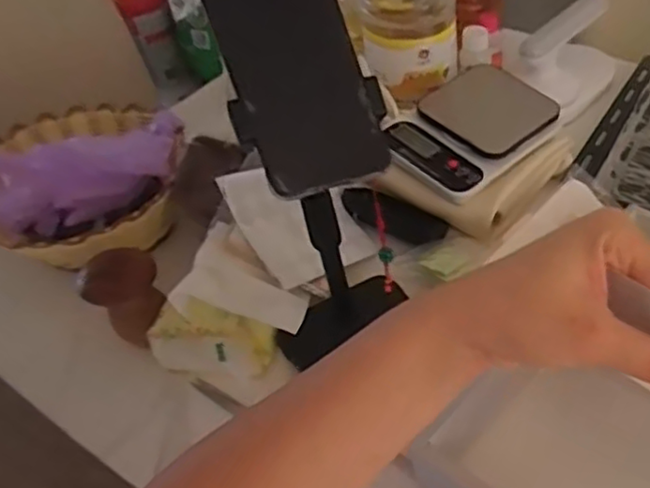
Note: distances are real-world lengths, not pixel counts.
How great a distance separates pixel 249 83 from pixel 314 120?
1.59 inches

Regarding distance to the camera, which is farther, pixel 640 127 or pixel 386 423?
pixel 640 127

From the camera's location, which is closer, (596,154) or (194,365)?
(194,365)

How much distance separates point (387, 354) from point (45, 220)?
0.484 metres

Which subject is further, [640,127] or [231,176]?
[640,127]

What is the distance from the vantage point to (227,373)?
1.884ft

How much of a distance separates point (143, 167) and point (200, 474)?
1.407ft

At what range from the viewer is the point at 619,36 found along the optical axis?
111.3 centimetres

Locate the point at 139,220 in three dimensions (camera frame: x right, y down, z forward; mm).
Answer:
(-161, -14, 662)

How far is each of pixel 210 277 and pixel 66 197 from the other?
6.61 inches

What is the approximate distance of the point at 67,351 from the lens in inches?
25.69

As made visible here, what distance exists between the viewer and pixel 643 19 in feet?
3.572

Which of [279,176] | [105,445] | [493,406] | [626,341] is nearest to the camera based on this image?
[626,341]

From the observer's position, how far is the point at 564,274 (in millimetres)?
264

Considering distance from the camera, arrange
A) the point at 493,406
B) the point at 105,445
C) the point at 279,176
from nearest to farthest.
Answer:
the point at 279,176 → the point at 493,406 → the point at 105,445

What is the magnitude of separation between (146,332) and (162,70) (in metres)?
0.945

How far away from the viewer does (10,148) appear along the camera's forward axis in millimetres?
750

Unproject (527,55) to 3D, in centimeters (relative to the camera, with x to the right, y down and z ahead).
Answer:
(23.2, -21.0, 73.4)

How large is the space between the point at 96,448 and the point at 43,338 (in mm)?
142

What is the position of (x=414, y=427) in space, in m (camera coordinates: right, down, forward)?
(0.045, 0.094, 0.317)

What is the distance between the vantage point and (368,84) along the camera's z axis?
1.374 ft

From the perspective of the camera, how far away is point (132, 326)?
1.985 ft

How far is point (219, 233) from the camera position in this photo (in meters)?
0.609
